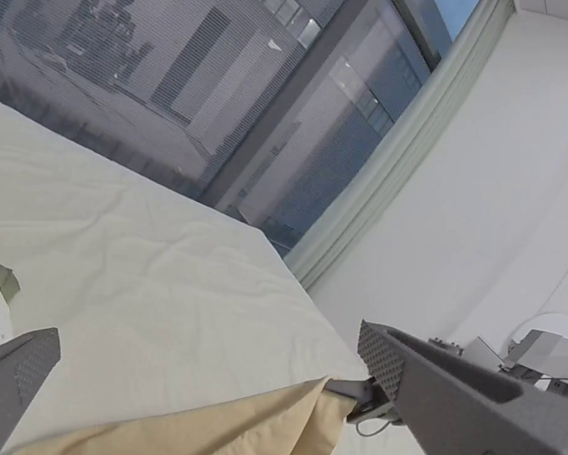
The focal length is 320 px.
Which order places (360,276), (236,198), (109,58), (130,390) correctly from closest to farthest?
1. (130,390)
2. (109,58)
3. (236,198)
4. (360,276)

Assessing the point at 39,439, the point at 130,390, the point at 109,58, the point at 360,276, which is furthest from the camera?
the point at 360,276

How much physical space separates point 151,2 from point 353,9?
3.317 feet

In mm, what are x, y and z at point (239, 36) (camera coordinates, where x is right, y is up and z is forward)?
(-171, 859, 1300)

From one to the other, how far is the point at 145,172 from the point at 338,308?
1585mm

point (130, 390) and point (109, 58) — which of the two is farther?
point (109, 58)

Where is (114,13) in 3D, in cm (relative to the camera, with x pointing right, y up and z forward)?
(-63.3, 83.2, 96.7)

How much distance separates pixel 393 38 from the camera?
5.649 ft

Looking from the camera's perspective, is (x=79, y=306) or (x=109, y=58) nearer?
(x=79, y=306)

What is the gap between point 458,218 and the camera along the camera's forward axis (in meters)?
2.069

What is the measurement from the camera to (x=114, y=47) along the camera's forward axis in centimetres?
105.1

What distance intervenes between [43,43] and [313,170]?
1584mm

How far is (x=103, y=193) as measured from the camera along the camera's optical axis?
0.902 meters

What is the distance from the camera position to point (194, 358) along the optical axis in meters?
0.682

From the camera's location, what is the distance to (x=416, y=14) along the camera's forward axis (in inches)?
63.94

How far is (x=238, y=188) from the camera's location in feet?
5.450

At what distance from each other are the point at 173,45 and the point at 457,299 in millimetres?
2123

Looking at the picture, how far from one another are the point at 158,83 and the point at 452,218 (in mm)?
1935

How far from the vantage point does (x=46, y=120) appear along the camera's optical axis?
1.075 metres

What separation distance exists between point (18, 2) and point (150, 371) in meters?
1.315

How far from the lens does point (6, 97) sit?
36.33 inches

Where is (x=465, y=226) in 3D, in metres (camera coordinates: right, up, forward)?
(1.172, -0.021, 2.038)

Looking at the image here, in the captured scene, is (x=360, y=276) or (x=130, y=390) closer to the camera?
(x=130, y=390)
